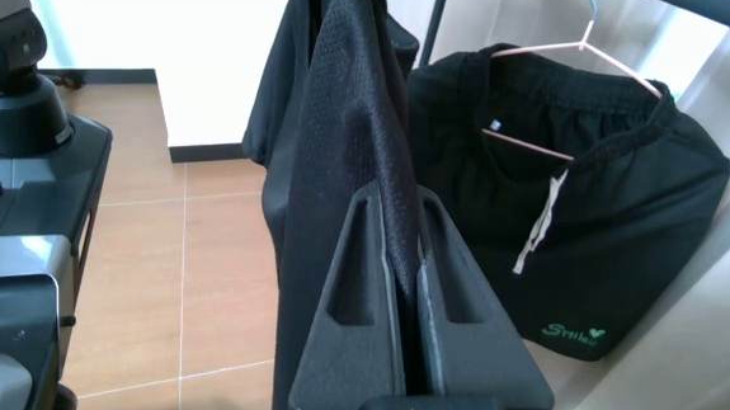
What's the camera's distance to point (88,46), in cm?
210.7
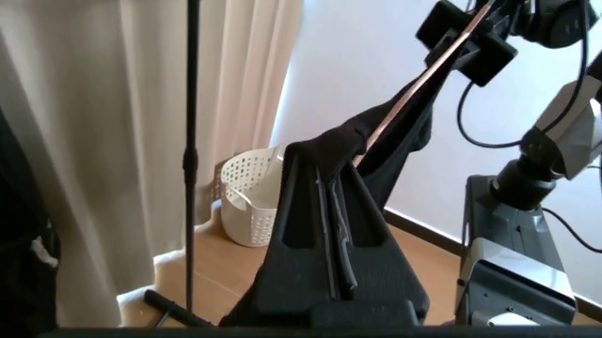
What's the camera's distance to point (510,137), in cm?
126.8
